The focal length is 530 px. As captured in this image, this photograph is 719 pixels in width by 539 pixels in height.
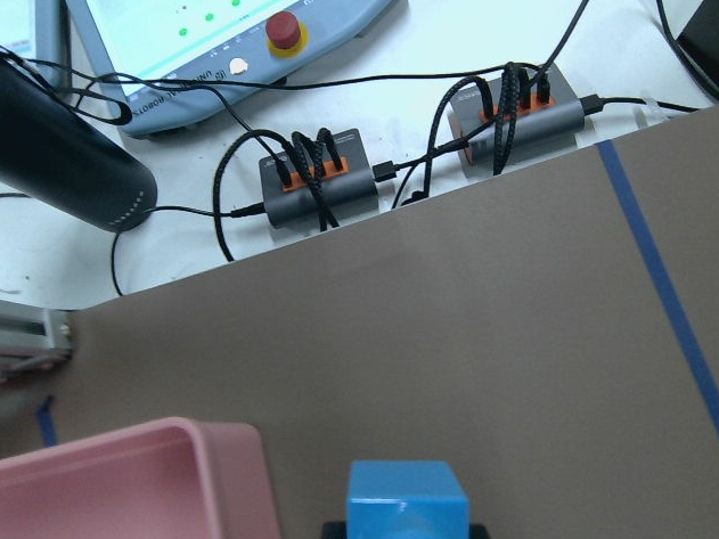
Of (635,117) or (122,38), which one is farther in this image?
(122,38)

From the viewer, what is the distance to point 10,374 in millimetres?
346

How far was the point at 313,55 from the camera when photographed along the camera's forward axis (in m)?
0.470

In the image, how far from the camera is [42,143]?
1.164 ft

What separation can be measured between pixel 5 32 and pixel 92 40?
10.3cm

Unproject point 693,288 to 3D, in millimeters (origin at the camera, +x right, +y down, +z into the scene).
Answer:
(197, 11, 310)

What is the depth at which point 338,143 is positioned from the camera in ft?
1.493

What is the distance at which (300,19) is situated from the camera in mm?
474

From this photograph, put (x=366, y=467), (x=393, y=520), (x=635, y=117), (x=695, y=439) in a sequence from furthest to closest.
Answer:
(x=635, y=117) > (x=695, y=439) > (x=366, y=467) > (x=393, y=520)

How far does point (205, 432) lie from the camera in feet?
0.776

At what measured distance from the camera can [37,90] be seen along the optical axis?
13.64 inches

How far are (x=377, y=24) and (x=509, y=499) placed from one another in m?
0.421

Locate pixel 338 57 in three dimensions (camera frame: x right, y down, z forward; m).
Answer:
(-0.019, -0.200, 0.496)

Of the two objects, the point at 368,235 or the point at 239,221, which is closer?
the point at 368,235

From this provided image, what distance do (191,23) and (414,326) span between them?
1.219 ft

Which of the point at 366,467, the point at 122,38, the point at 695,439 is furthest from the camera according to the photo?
the point at 122,38

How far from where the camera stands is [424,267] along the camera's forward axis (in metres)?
0.336

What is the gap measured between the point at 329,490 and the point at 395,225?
0.554 ft

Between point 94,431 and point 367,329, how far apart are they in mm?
190

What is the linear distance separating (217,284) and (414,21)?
319 mm

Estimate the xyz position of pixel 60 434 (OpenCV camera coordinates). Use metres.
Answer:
(-0.196, 0.109, 0.346)

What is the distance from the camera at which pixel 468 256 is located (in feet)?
1.092

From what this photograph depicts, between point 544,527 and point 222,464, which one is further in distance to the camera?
point 544,527
